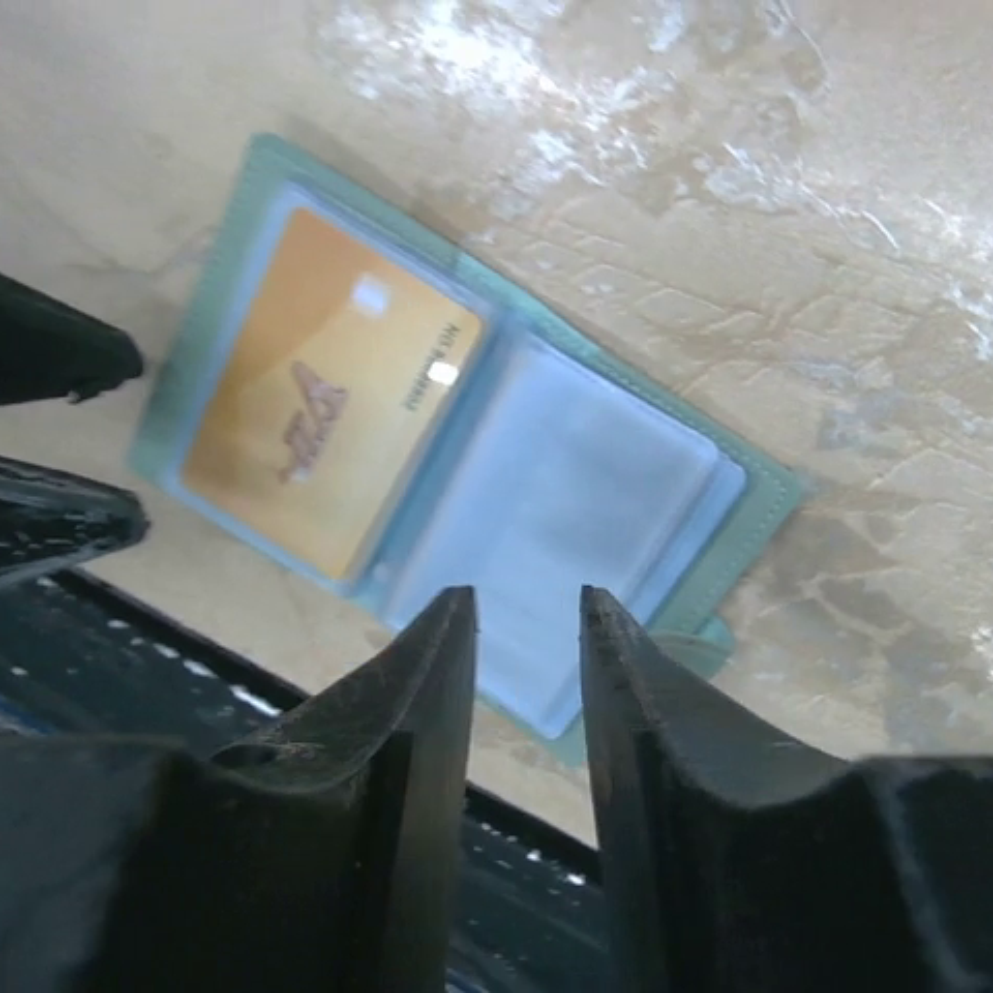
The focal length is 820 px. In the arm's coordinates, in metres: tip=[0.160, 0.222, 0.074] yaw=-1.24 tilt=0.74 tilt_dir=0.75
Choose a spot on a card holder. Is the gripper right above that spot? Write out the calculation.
Card holder: pixel (371, 404)
Going straight down, the gripper lands at: (606, 535)
Offset right in the image ≈ -0.067 m
Offset up in the image ≈ 0.030 m
Image right, in the arm's axes = (cos(yaw), sin(yaw)) = (cos(-1.24), sin(-1.24)) = (0.325, -0.946)
Image up, in the arm's axes = (-sin(yaw), cos(yaw)) = (0.946, 0.325)
Move = offset right * image right + offset up * image up = -0.067 * (0.325, -0.946) + 0.030 * (0.946, 0.325) = (0.007, 0.073) m
New position = tip + move = (0.160, 0.222) + (0.007, 0.073) = (0.167, 0.295) m
Length of the move = sqrt(0.007^2 + 0.073^2) = 0.073 m
Lined up (within 0.02 m)? 0.073 >= 0.02, so no
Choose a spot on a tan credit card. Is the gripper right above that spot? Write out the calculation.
Tan credit card: pixel (346, 360)
Going straight down, the gripper lands at: (606, 535)
Offset right in the image ≈ -0.075 m
Offset up in the image ≈ 0.041 m
Image right, in the arm's axes = (cos(yaw), sin(yaw)) = (cos(-1.24), sin(-1.24)) = (0.325, -0.946)
Image up, in the arm's axes = (-sin(yaw), cos(yaw)) = (0.946, 0.325)
Move = offset right * image right + offset up * image up = -0.075 * (0.325, -0.946) + 0.041 * (0.946, 0.325) = (0.014, 0.084) m
New position = tip + move = (0.160, 0.222) + (0.014, 0.084) = (0.174, 0.306) m
Length of the move = sqrt(0.014^2 + 0.084^2) = 0.085 m
Lined up (within 0.02 m)? 0.085 >= 0.02, so no
